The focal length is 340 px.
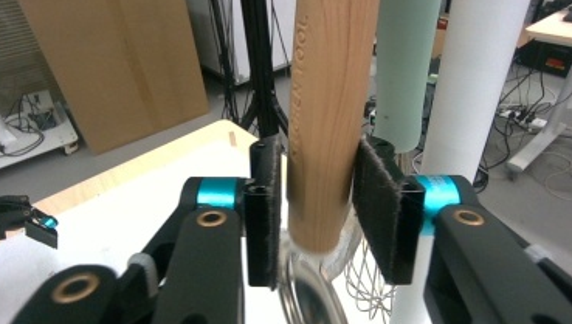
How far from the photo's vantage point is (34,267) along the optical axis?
0.495 metres

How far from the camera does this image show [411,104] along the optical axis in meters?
0.143

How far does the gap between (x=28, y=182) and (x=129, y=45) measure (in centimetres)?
87.8

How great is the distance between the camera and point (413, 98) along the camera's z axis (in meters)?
0.142

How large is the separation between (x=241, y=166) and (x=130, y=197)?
0.205 m

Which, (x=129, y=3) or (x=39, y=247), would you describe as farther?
(x=129, y=3)

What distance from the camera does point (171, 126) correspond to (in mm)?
2098

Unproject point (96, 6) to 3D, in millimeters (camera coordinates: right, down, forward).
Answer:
(-906, -743, 1572)

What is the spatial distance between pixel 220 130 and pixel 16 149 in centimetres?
168.7

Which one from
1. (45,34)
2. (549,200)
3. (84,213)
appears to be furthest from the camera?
(45,34)

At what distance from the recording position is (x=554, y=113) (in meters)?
1.522

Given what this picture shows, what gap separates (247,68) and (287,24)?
0.493 meters

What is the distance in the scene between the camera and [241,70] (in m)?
2.174

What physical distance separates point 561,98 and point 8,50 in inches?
118.93

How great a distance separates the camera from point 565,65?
2270 mm

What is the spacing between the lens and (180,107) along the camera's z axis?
207.5cm

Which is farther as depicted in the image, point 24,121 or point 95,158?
point 24,121

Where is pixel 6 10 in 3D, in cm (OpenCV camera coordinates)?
(-167.8, -91.4, 196.9)

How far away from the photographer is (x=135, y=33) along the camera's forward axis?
1730mm

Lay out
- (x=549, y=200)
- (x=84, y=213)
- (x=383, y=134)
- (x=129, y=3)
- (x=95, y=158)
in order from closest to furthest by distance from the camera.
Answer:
(x=383, y=134) → (x=84, y=213) → (x=549, y=200) → (x=129, y=3) → (x=95, y=158)

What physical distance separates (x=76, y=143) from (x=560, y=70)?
3.173m

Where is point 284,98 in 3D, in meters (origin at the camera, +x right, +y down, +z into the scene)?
(-0.011, -0.446, 2.346)

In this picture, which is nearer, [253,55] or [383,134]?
[383,134]
